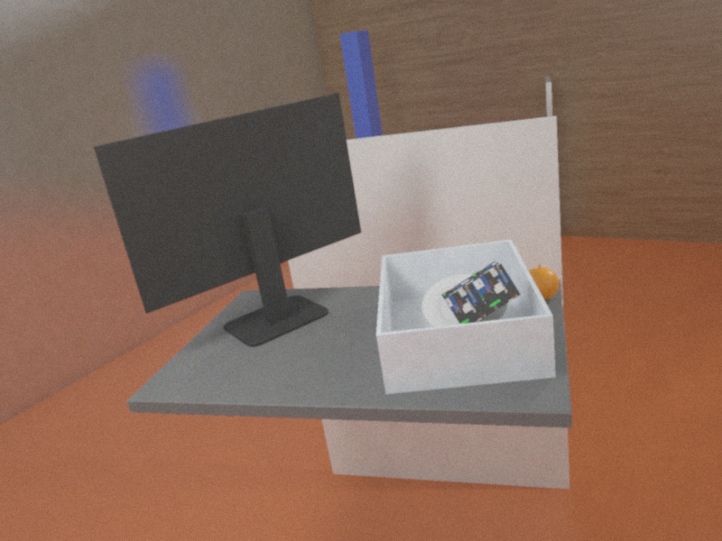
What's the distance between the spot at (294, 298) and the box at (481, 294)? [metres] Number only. 0.60
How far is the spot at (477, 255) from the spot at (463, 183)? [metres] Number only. 0.42
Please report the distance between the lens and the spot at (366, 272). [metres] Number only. 1.94
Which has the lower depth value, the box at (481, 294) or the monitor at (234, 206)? box
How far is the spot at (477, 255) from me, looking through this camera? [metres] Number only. 1.39
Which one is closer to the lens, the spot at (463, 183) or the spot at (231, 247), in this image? spot at (231, 247)
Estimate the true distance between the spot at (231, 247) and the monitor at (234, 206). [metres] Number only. 0.09
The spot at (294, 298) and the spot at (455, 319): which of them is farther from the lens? spot at (294, 298)
